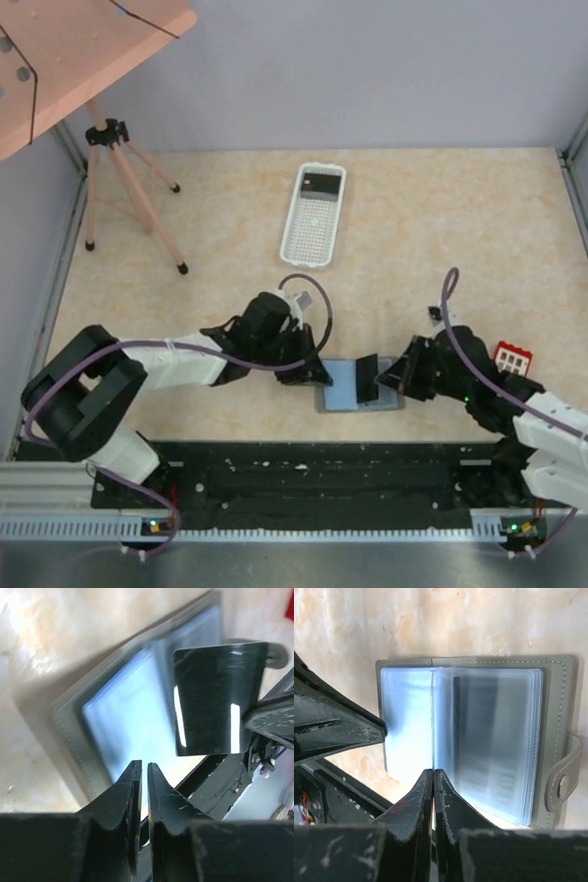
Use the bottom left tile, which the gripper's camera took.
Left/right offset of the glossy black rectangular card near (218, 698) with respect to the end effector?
Roughly 4.9 cm to the right.

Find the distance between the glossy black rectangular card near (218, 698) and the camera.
Maybe 17.1 cm.

